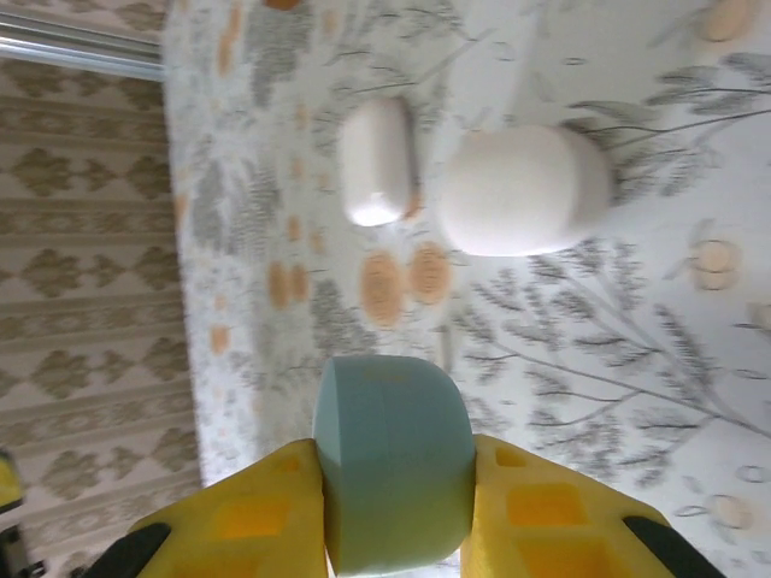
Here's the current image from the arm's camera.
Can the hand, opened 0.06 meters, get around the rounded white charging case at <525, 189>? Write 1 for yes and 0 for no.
1
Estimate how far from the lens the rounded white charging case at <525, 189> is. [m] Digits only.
0.140
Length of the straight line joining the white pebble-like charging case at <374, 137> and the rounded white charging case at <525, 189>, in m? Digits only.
0.097
